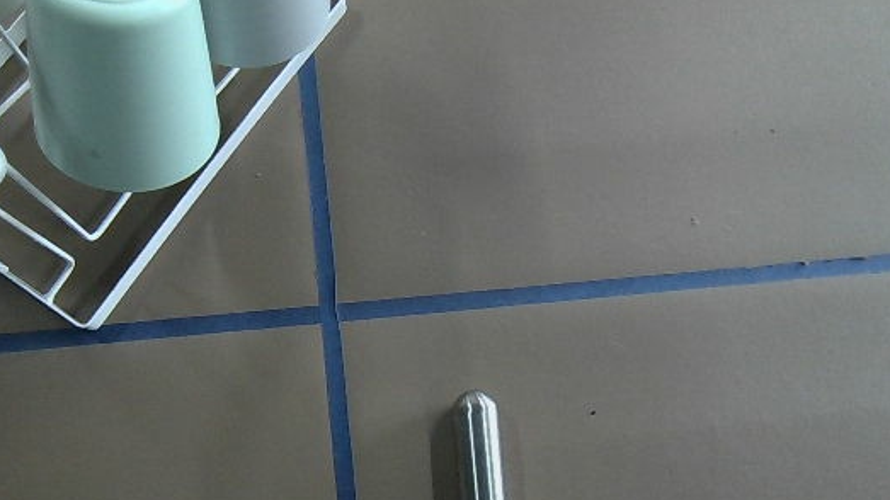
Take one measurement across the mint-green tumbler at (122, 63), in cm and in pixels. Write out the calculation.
Actual size ≈ 6.4 cm
Edges: (30, 68), (207, 59)
Size in pixels = √((207 - 30)² + (68 - 59)²) = 177 px
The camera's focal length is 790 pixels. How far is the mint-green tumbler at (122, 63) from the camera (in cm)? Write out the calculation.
Distance = focal length · actual size / size in pixels = 790 · 6.4 / 177 = 28.6 cm
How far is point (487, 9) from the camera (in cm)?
44.2
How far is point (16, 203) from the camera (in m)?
0.413
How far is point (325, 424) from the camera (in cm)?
41.5
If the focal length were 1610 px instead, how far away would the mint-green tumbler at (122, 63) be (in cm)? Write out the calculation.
Distance = focal length · actual size / size in pixels = 1610 · 6.4 / 177 = 58.2 cm
